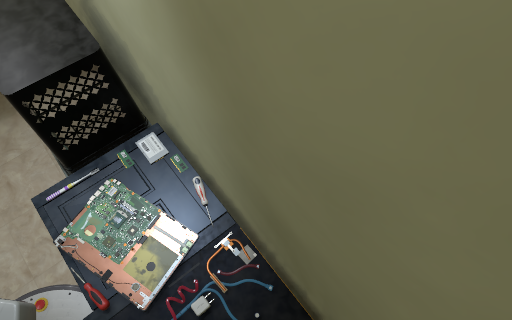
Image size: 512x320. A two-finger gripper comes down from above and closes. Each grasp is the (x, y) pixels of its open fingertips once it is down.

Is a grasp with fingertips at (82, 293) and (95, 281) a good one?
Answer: Yes

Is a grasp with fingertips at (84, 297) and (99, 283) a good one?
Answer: Yes

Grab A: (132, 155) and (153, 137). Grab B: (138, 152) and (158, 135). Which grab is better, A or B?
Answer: B

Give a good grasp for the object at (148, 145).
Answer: [[140, 155], [163, 140]]

